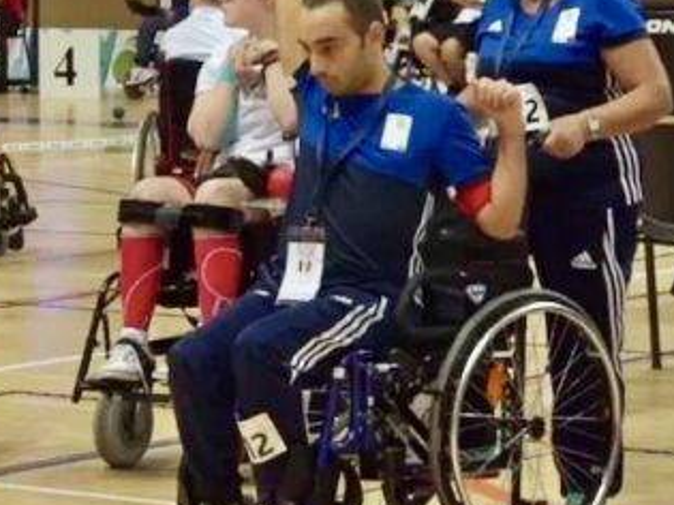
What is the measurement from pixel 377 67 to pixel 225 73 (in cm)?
131

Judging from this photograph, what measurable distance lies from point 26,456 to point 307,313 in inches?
66.3

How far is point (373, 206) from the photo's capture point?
5.02 m

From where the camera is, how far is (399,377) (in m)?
4.92

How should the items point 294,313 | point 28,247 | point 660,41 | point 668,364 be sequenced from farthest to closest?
1. point 660,41
2. point 28,247
3. point 668,364
4. point 294,313

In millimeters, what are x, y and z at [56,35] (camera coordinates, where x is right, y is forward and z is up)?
(-2191, 22398, 1699)

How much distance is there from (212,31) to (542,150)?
2.75 meters

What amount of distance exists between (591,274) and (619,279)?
6 centimetres

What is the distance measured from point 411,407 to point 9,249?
613cm

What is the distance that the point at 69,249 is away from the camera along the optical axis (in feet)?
36.2

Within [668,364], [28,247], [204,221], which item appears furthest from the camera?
[28,247]

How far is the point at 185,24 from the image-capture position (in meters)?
7.94

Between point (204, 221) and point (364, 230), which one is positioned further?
point (204, 221)

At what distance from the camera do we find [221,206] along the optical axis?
6092mm

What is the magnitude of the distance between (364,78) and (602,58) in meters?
0.57

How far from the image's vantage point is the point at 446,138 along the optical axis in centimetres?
500

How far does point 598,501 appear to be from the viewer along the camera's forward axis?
5.30 meters

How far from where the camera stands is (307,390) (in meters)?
4.92

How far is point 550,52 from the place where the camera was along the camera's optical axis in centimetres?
539

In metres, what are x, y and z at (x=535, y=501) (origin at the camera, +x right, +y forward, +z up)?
(0.37, 5.37, -0.46)

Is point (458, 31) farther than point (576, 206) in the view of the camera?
Yes

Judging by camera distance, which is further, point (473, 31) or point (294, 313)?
point (473, 31)

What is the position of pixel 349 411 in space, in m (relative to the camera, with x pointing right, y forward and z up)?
(0.02, 4.88, -0.27)
